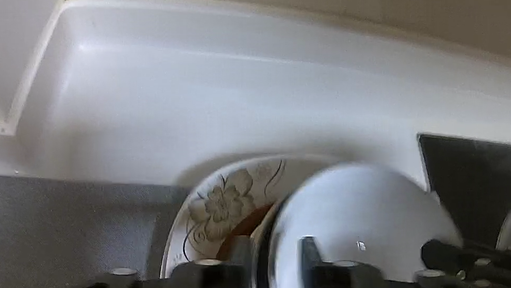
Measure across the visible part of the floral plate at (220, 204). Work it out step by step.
True size ≈ 4.0 cm
Edges: (211, 174), (246, 218)
Apparent size = sqrt((246 - 211)^2 + (218 - 174)^2) = 56 px
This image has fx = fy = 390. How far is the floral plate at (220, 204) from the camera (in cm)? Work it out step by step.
Distance from the camera = focal length * true size / apparent size = 390 * 4.0 / 56 = 27.9 cm
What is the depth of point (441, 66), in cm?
41.3
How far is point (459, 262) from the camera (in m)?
0.178
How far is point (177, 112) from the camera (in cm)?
34.1
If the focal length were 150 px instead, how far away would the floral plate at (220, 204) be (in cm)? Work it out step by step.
Distance from the camera = focal length * true size / apparent size = 150 * 4.0 / 56 = 10.7 cm
